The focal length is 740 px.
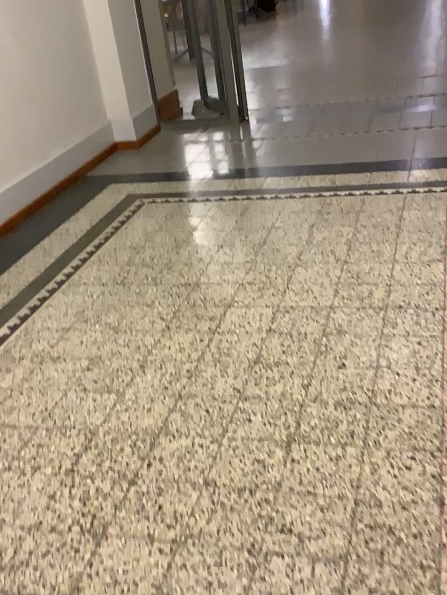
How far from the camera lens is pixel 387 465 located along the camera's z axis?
195 centimetres

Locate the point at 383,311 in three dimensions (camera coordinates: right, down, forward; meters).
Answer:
(0.58, 0.05, 2.69)

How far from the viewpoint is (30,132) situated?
4.34 meters

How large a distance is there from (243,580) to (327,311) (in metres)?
1.26

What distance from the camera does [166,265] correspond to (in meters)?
3.32

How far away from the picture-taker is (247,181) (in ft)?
14.0

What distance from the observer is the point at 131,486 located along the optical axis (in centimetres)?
202

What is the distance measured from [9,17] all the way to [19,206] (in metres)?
1.05

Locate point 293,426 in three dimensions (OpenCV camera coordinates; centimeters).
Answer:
(20, 37, 216)

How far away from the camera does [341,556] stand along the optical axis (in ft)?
5.58

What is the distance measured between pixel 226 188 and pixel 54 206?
1.00 metres

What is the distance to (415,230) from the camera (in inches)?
131

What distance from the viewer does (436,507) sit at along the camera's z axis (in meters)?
1.79

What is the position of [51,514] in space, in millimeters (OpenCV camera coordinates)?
(-448, 564, 1959)

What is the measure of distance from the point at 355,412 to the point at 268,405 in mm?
269

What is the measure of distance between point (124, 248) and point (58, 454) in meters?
1.55

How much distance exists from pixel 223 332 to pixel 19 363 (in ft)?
2.44

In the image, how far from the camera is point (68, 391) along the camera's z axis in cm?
250
